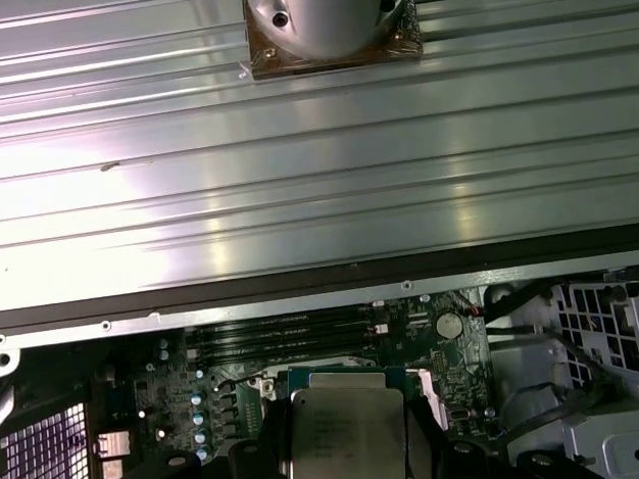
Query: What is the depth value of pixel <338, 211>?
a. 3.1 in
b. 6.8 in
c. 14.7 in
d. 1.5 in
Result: c
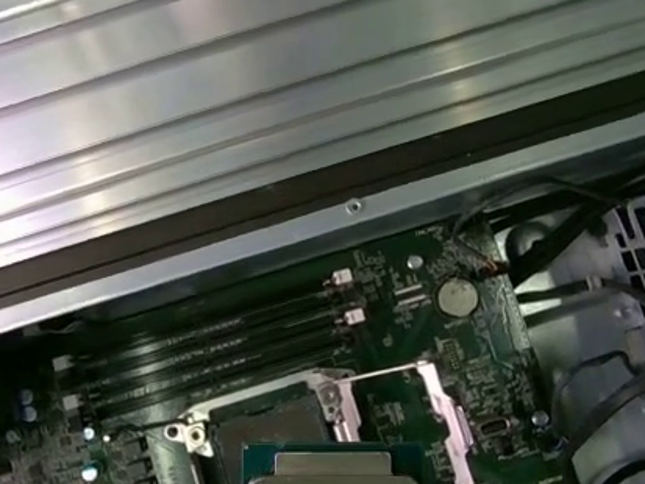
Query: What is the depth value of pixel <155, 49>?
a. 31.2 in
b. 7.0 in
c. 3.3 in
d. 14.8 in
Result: d
